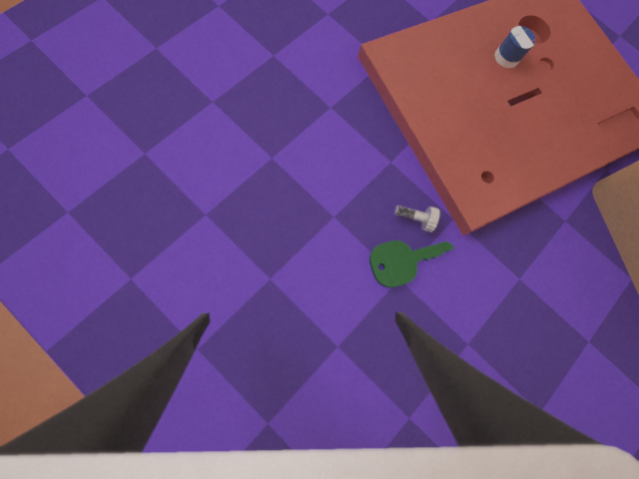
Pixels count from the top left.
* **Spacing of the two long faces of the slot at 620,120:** 0.9 centimetres
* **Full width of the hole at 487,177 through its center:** 0.8 centimetres
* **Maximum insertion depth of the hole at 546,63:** 0.3 centimetres
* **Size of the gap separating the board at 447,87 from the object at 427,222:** 1.0 centimetres
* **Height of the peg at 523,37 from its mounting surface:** 1.8 centimetres
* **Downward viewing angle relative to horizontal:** 73°
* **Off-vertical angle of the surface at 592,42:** 90°
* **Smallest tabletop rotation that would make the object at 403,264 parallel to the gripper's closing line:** 16°
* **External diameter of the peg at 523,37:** 1.7 centimetres
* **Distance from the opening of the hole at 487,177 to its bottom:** 0.8 centimetres
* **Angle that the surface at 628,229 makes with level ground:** 90°
